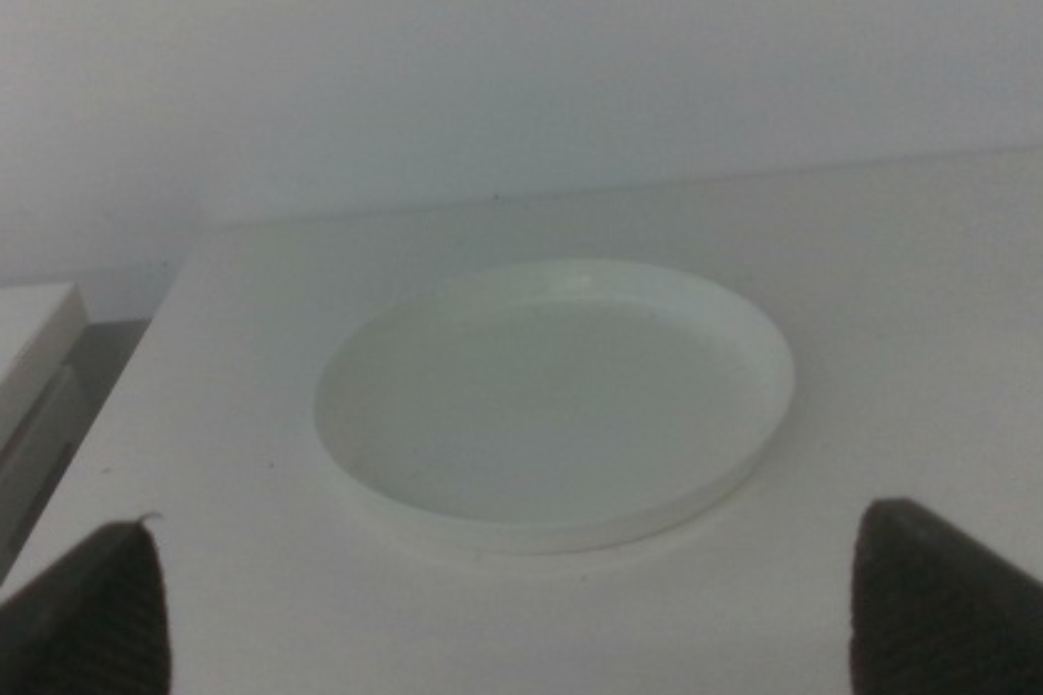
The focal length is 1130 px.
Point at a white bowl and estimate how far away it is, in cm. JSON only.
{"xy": [553, 404], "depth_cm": 44.7}
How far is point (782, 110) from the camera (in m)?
0.599
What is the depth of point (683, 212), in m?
0.588
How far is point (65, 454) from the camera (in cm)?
50.8
